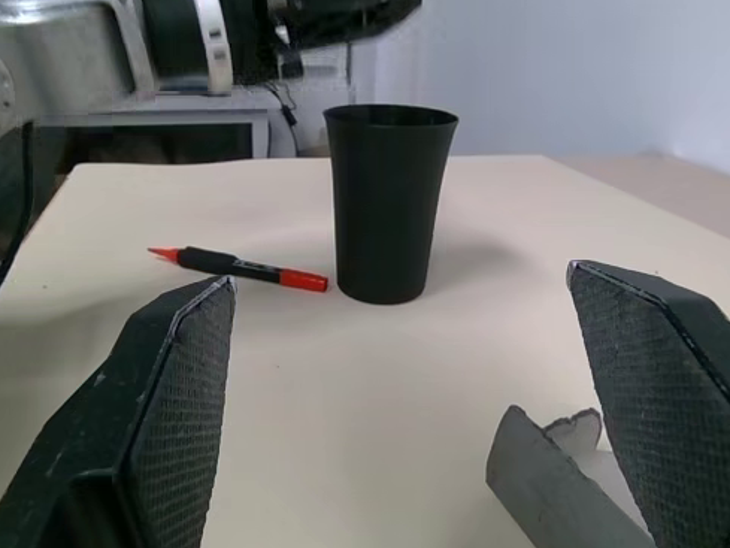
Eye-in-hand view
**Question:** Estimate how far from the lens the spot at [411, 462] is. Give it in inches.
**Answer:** 10.0 in

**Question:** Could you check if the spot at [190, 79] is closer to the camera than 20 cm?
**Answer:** Nope

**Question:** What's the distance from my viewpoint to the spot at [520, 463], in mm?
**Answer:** 219 mm

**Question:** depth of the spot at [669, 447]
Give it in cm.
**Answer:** 7.5 cm

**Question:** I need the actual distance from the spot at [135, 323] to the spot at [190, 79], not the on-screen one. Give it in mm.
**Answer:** 254 mm

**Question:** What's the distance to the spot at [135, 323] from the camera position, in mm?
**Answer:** 76 mm

